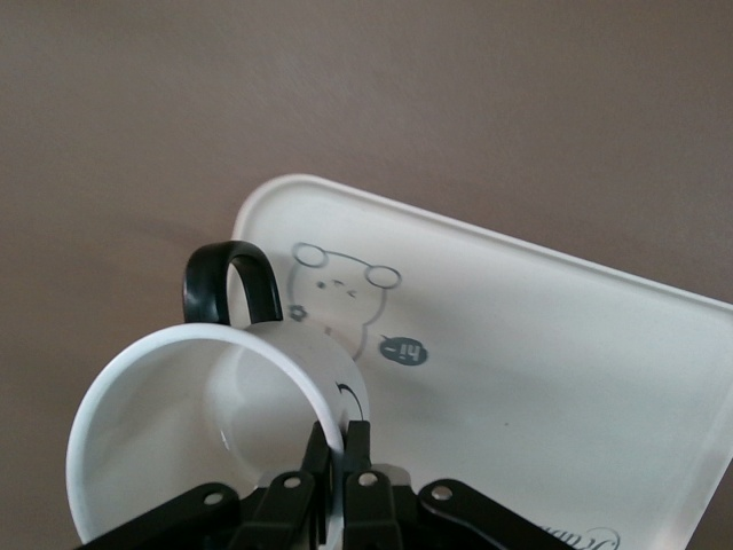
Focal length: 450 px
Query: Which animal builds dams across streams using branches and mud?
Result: The beaver
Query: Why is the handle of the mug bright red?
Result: The handle isn't red; it is black.
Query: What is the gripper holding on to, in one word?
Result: Mug
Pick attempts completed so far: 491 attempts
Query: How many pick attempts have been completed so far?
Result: 491 attempts
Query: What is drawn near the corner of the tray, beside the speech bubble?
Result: There is a simple line drawing of a bear-like animal with round ears.
Query: Given the spot at <213, 111> and the cup @ <195, 442>, return the one farther from the camera.
Result: the spot at <213, 111>
